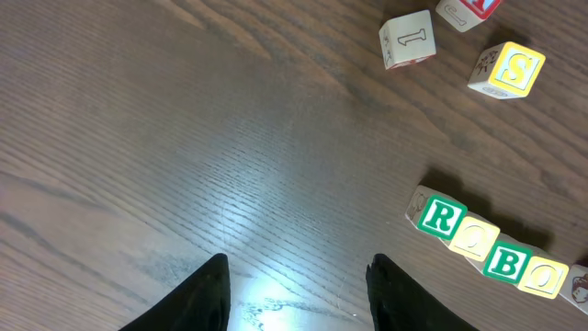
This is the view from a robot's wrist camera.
Operator: What's the remaining forward stroke to the cube @ <509, 65>? I need it in centimeters. Tell me briefly.
Robot: Around 14.2 cm to go.
Operator: What's the remaining forward stroke to the yellow block @ <476, 234>? I need it in centimeters. Tell me briefly.
Robot: Around 10.8 cm to go.
Operator: left shift needed to align gripper with the yellow block @ <476, 234>?
Robot: No
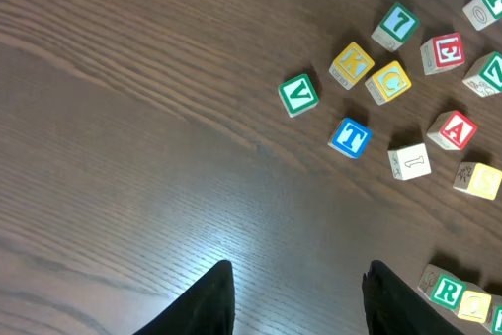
Operator: What's the remaining forward stroke to the green-framed cube @ <297, 94>? I need it in centimeters. Tell me briefly.
Robot: Around 23.2 cm to go.
Operator: What's the remaining forward stroke to the yellow block @ <486, 179>? I need it in centimeters. Tell me briefly.
Robot: Around 20.7 cm to go.
Operator: left shift needed to align gripper with the yellow cube @ <387, 84>?
Robot: No
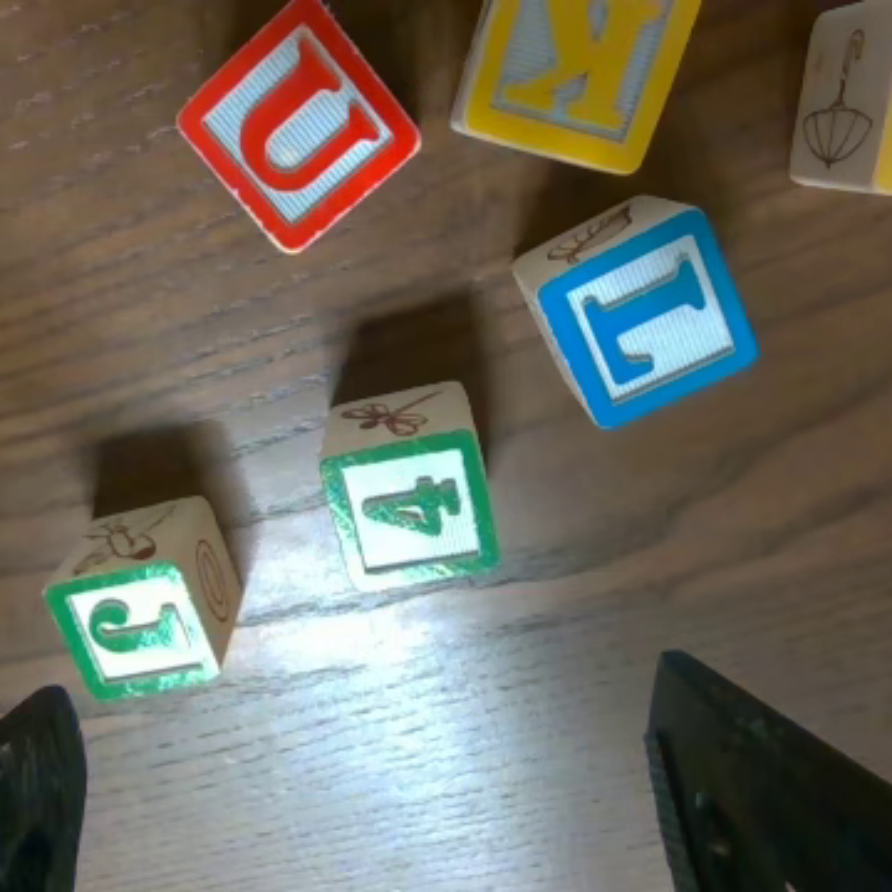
Operator: What's the remaining forward stroke to the yellow cube @ <573, 65>? I need it in centimeters. Tell me briefly.
Robot: Around 6.7 cm to go.
Operator: left shift needed to align gripper with the yellow cube @ <573, 65>?
Robot: No
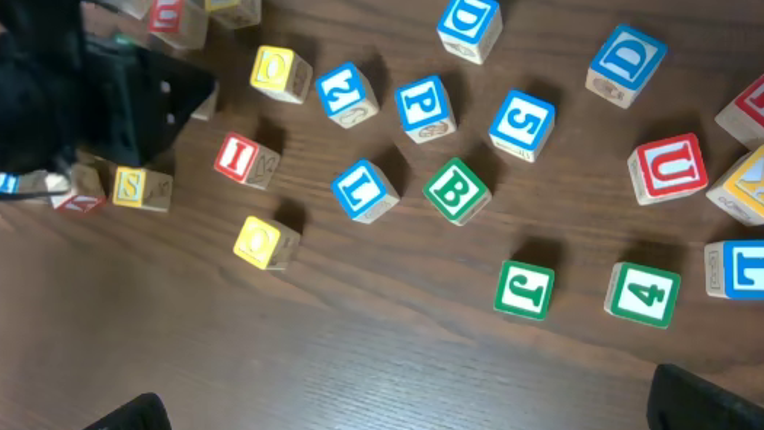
Operator: What's the remaining forward stroke to the blue-framed cube @ <627, 59>? I need it in centimeters. Tell me briefly.
Robot: Around 21.3 cm to go.
Operator: left shift needed to align gripper with the blue-framed cube @ <627, 59>?
Robot: No
